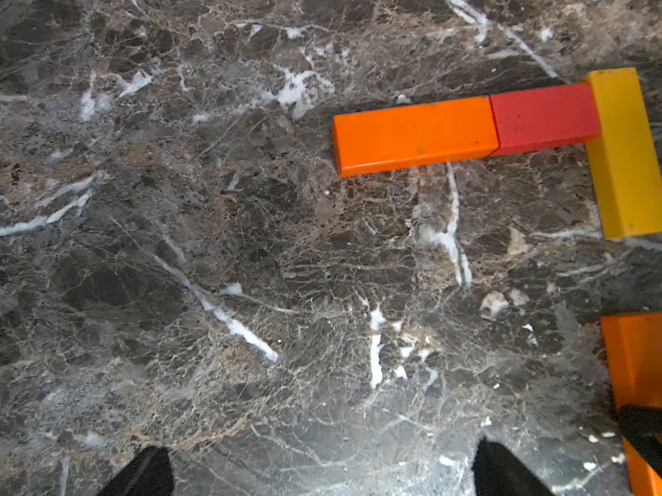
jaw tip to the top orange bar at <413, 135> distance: 6.4 inches
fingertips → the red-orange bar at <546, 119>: 8.2 inches
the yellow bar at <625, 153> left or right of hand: Right
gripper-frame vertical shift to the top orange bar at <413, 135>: 1.8 inches up
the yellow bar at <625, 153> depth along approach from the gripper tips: 5.8 inches
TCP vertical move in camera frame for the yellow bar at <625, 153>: Up
